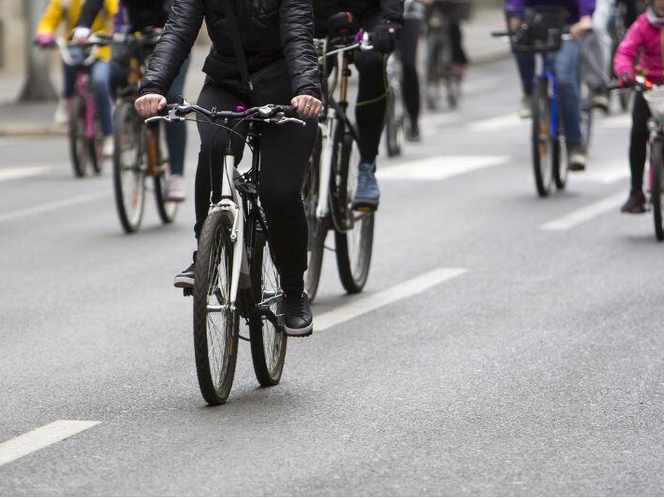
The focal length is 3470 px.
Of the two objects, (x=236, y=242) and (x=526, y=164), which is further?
(x=526, y=164)

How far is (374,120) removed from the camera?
16281 millimetres

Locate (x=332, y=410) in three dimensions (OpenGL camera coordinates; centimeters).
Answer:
(0, -55, -1176)

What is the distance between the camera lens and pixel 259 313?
12.0 meters

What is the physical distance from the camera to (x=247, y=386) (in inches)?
496

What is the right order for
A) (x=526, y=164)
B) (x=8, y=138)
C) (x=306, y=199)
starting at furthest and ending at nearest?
(x=8, y=138)
(x=526, y=164)
(x=306, y=199)

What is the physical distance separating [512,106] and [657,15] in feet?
90.3

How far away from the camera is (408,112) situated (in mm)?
33280

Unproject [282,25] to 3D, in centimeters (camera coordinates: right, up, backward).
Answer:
(-17, 76, -1181)

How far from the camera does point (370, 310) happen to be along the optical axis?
16047 millimetres

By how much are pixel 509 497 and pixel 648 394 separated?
2.86 metres

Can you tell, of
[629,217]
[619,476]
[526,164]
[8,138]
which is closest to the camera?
[619,476]

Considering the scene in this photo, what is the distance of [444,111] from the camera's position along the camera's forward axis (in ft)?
153

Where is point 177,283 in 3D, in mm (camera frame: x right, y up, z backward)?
(-514, -113, -11540)

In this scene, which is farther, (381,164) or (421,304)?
(381,164)

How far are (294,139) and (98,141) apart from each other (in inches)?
689

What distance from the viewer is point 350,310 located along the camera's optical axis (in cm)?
1602

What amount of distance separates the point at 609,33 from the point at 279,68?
31.3 meters

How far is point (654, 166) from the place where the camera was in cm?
1981

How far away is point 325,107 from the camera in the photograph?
1541 cm

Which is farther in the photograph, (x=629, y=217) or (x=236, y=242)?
(x=629, y=217)

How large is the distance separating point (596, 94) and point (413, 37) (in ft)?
6.20

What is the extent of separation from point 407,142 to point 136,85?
550 inches
